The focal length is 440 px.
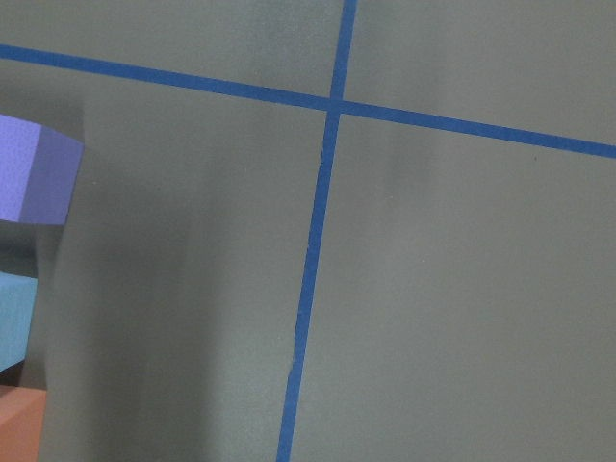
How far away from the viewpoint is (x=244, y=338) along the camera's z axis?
1.093 ft

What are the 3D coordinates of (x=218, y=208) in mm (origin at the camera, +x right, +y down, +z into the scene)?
(-67, -16, 332)

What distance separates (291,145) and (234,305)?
0.419 ft

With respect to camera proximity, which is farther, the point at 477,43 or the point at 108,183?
the point at 477,43

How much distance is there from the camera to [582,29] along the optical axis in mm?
354

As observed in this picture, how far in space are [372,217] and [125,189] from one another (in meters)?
0.186

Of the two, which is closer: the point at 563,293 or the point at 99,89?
the point at 99,89

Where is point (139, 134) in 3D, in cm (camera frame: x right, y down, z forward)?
(-12.5, -7.0, 32.7)

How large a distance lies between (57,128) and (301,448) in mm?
298

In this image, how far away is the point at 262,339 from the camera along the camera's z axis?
0.334 meters

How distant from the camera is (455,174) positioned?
34.6 cm

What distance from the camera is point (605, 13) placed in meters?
0.356

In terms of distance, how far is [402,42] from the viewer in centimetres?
34.3

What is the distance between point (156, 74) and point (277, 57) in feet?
0.298

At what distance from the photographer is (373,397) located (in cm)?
34.1

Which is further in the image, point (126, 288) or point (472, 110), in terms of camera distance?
point (472, 110)

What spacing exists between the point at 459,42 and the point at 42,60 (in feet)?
1.027

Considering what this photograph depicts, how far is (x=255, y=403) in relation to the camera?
1.095 feet

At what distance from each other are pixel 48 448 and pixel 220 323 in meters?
0.153

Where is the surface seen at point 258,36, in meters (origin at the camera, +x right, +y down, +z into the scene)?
(-0.037, -0.146, 0.334)

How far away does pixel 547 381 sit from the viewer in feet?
1.156
